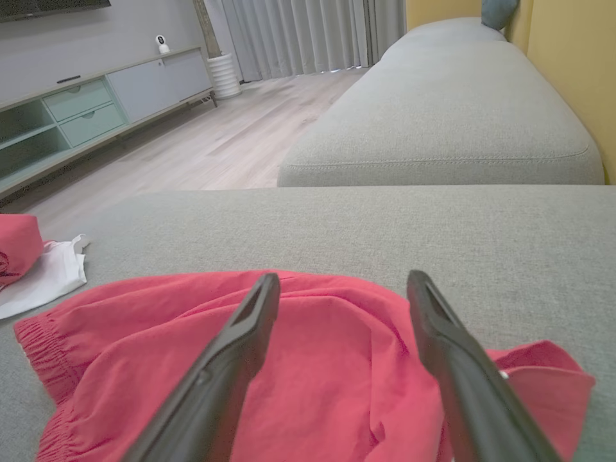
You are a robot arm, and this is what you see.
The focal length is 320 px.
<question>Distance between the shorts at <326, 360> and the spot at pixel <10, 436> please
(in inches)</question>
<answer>8.8 inches</answer>
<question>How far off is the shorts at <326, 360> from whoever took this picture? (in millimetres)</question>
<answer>166 millimetres</answer>
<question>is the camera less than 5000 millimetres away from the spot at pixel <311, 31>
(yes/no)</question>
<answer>yes</answer>
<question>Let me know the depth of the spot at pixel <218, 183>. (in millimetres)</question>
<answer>1548 millimetres</answer>
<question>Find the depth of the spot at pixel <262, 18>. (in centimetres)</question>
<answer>362.0 centimetres</answer>
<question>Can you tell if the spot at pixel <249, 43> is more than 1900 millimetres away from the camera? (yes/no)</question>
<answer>yes</answer>
